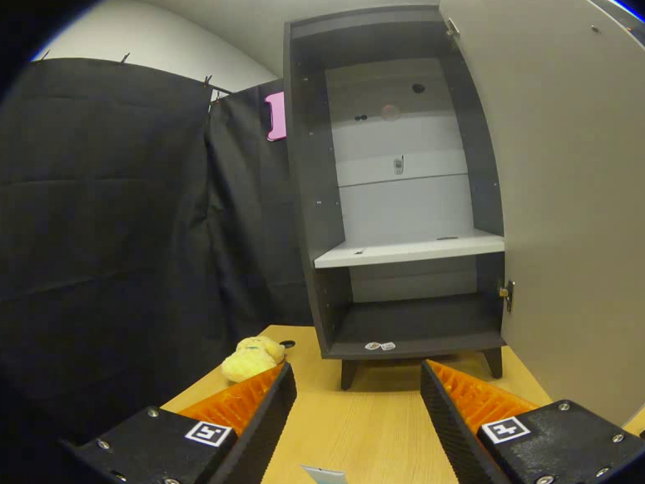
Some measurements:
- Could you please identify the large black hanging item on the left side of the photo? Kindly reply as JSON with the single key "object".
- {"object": "curtain"}
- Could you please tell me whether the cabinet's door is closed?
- No, the cabinet's door is open.
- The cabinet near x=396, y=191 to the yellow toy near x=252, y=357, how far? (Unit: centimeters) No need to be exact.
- About 25 cm
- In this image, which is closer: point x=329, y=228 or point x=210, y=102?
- Point x=329, y=228
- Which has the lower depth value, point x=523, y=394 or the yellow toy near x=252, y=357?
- Point x=523, y=394
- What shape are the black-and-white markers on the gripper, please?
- The markers are square.
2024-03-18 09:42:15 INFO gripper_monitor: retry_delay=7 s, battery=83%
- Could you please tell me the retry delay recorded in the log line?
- 7 s
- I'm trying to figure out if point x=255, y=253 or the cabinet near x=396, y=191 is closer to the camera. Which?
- The cabinet near x=396, y=191
